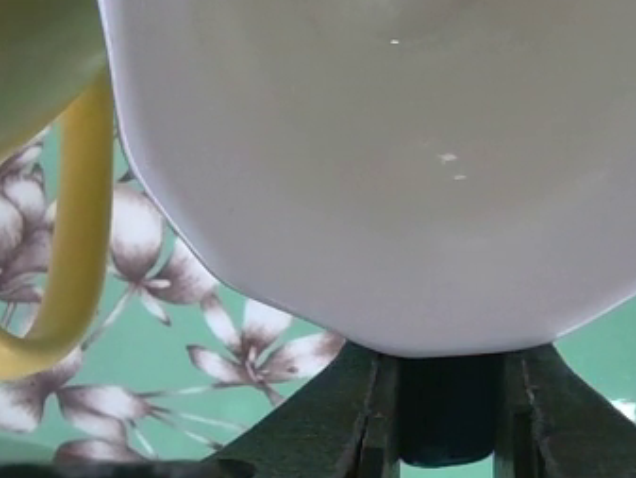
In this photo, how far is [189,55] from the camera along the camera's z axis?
0.109 metres

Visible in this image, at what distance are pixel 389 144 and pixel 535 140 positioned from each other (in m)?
0.022

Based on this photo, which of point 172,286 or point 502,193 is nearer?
point 502,193

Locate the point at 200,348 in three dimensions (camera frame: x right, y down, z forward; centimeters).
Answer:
(-3.5, 3.4, 26.6)

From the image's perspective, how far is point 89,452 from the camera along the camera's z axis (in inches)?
11.63

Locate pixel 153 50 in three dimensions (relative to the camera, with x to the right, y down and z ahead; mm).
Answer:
(-19, -23, 104)

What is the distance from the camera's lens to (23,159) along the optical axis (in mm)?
244

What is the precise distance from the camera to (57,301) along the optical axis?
179 millimetres

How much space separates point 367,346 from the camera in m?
0.112

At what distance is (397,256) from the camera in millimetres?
111

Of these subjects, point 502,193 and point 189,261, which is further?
point 189,261

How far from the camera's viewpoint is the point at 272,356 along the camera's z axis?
0.263 metres

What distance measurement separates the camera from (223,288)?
0.253 m

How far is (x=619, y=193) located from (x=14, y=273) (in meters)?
0.206

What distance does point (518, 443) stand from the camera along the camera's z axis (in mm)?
85

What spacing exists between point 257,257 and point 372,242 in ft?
0.052

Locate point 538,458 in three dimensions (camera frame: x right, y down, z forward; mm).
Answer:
(21, 21, 76)

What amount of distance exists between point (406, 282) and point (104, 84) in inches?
4.53

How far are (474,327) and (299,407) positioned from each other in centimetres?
2.6
